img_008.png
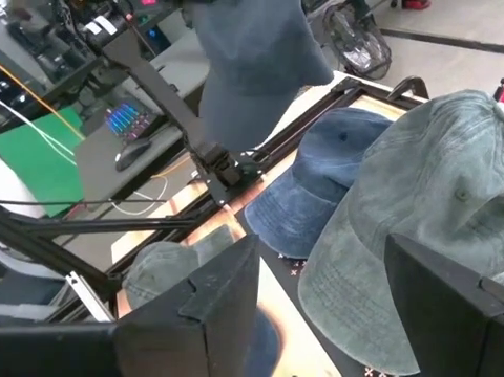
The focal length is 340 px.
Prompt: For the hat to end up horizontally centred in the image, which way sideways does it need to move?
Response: Left.

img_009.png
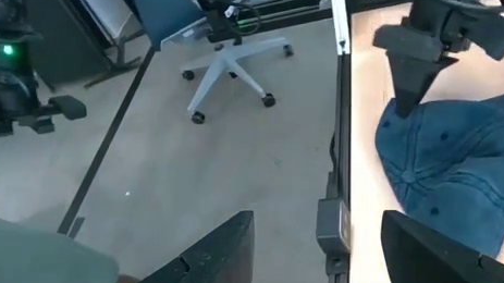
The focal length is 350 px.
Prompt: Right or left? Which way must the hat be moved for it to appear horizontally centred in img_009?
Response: Left.

